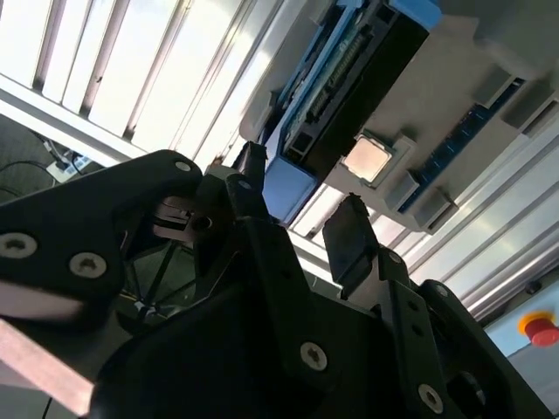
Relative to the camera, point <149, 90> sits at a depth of 29.1 centimetres.
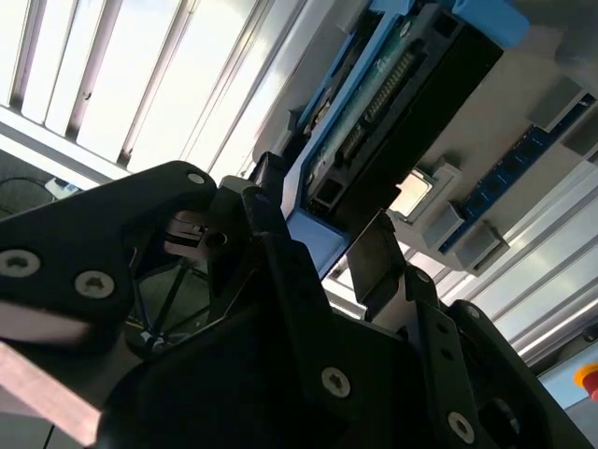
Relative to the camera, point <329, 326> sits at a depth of 7.5 centimetres.
